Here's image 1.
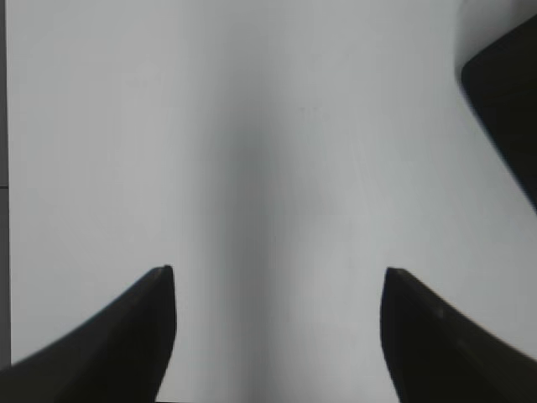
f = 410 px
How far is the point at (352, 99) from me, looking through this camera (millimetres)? Estimated at 343 millimeters.
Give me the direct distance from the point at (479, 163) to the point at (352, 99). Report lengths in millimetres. Approximately 112 millimeters.
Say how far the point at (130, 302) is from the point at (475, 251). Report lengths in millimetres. Estimated: 301 millimeters.
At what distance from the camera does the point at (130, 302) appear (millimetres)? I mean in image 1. It's 95 millimeters away.
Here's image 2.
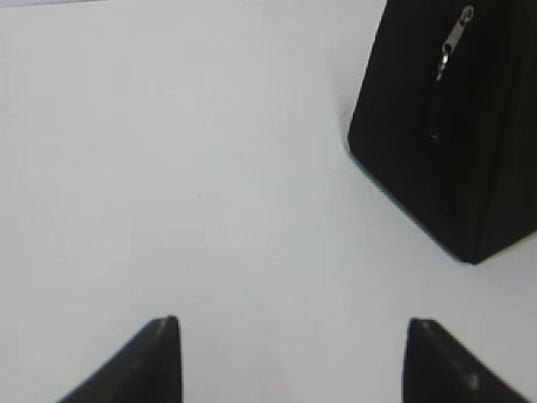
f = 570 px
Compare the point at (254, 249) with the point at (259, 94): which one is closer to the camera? Closer: the point at (254, 249)
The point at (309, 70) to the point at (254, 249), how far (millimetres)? Close to 237 millimeters.
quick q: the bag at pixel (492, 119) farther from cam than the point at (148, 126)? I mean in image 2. No
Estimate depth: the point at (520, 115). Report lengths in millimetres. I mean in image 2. Depth: 329 millimeters.
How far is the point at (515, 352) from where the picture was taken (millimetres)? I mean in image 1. The depth is 77 millimeters.
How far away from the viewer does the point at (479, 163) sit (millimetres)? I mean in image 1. Approximately 327 millimeters.
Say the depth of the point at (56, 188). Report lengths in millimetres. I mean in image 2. The point at (56, 188) sits about 480 millimeters away.
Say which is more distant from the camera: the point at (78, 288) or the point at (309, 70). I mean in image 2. The point at (309, 70), it's more distant.
